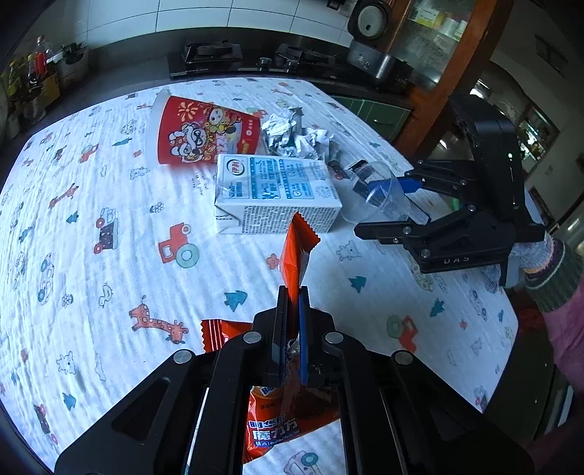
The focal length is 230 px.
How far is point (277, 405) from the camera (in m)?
0.09
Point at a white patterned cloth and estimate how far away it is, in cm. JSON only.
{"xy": [380, 300], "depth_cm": 19.2}
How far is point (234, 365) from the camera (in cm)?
6.0
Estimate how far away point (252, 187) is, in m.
0.18
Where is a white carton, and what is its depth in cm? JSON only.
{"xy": [260, 192], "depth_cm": 17.6}
